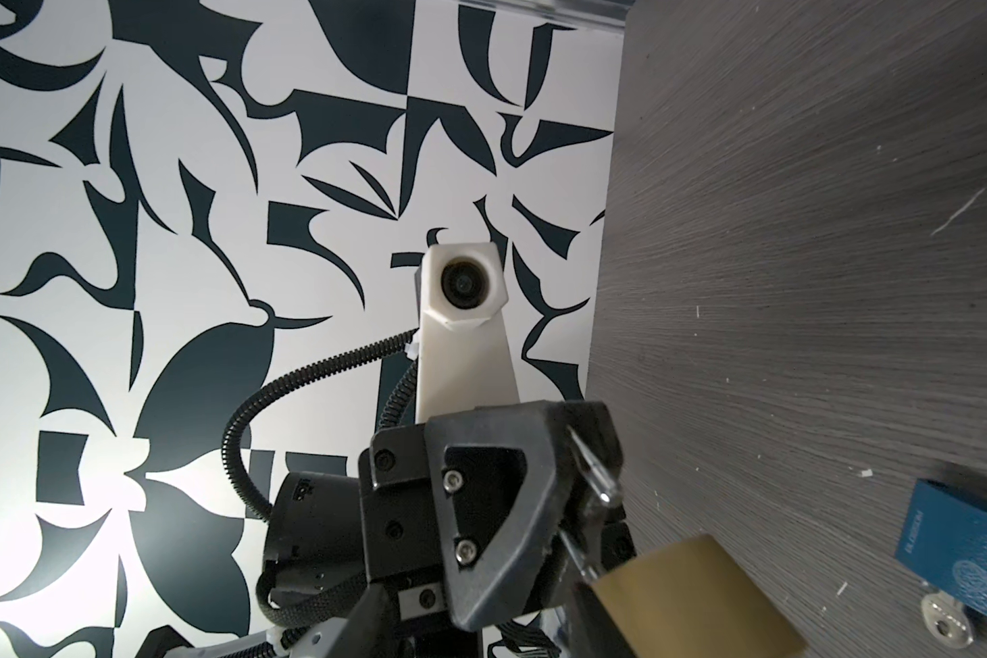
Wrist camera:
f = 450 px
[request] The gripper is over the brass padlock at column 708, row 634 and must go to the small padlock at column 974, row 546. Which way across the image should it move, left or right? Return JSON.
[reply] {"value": "right"}
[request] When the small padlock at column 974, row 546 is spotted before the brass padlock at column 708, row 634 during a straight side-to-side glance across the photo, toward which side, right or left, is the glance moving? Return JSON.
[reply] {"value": "left"}
